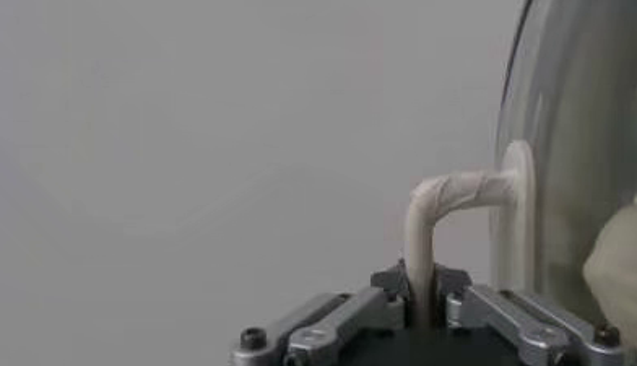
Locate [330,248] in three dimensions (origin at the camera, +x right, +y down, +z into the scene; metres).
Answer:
(0.013, 0.060, 0.509)

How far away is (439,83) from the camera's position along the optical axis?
48.7 cm

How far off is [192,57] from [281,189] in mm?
145

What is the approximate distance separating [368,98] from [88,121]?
0.834ft

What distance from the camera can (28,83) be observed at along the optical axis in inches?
19.98

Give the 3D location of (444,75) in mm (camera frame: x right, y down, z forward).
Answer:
(118, -100, 486)

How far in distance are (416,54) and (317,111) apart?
0.11m

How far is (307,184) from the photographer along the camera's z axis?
505 millimetres

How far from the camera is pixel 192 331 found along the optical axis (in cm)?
52.4

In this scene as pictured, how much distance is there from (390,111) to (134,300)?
29.5 cm

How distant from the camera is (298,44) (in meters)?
0.49

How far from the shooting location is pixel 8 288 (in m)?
0.53

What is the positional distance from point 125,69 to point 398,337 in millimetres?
414

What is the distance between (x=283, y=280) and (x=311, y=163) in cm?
11.3

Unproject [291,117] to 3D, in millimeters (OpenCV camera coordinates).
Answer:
(-23, -60, 499)

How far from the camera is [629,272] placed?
227mm

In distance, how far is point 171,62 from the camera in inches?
19.67

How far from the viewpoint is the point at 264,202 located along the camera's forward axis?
0.51 m
